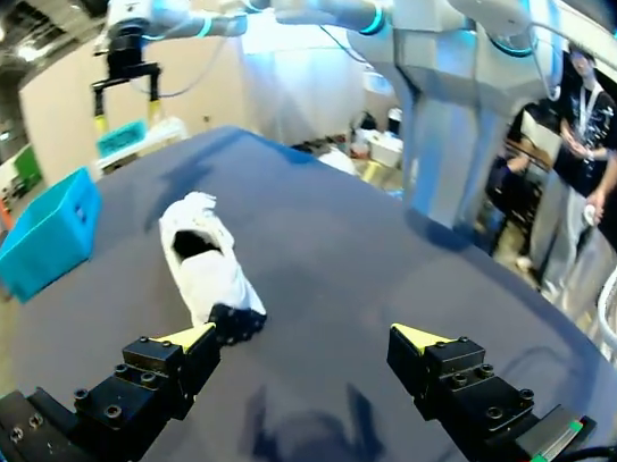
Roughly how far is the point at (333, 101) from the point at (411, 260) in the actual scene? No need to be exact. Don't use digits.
two thousand seven hundred thirty-four millimetres

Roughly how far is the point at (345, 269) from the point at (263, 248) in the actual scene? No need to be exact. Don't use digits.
one hundred thirty-seven millimetres

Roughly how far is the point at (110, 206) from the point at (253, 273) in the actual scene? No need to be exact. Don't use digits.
five hundred seventy-five millimetres

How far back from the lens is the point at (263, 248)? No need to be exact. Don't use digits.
three hundred eighty-three millimetres

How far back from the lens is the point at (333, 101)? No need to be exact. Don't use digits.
two thousand five hundred sixty-four millimetres

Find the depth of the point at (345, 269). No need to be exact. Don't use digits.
three hundred forty millimetres

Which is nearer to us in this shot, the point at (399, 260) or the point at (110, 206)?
the point at (399, 260)

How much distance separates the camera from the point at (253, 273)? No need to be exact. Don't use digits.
three hundred forty-two millimetres

